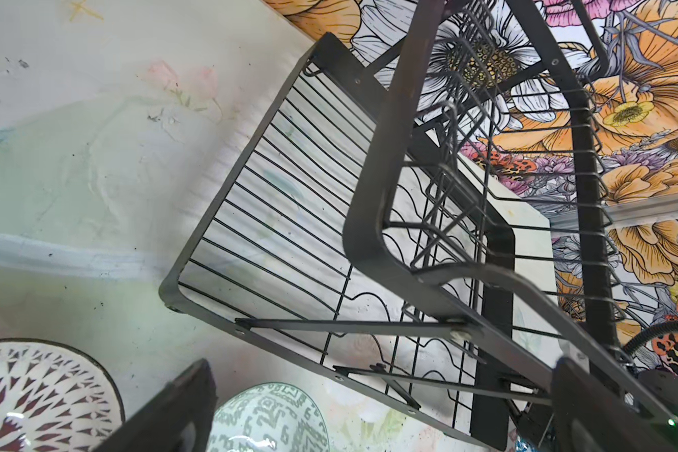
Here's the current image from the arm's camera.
Do we move right or left to line up with the dish rack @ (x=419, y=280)? Tell me briefly.
Right, that's it.
How much more forward travel do the fingers need to be level with the dish rack? Answer in a sentence.
The dish rack is 51 mm ahead.
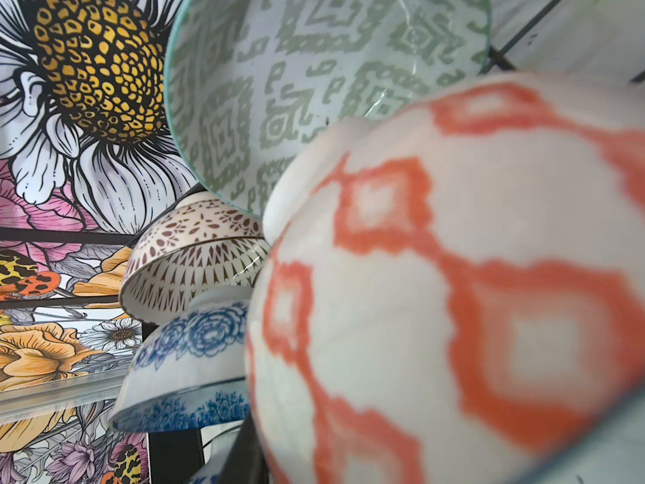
Do we move right or left to line up with the bowl @ (x=312, y=36)? Tell me briefly.
Right, that's it.
How much more forward travel do the fingers need to be level with the bowl @ (x=312, y=36)? Answer in a sentence.
The bowl @ (x=312, y=36) is 99 mm ahead.
